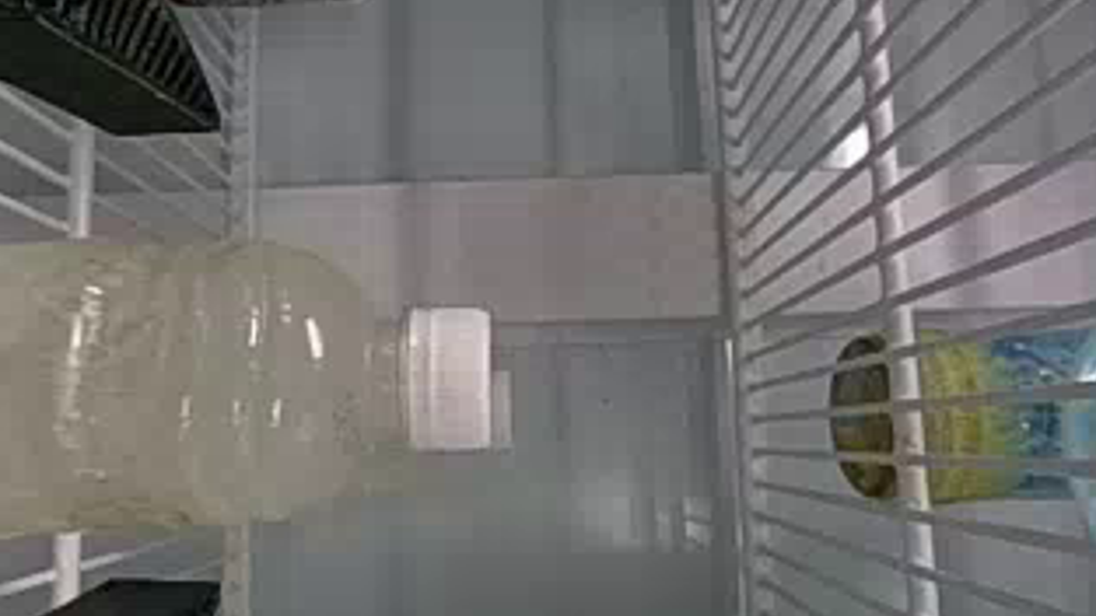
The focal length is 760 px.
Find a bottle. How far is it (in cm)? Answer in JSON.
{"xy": [124, 386], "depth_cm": 13.8}
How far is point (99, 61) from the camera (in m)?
0.131
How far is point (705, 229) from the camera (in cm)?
42.9
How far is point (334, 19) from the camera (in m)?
0.472
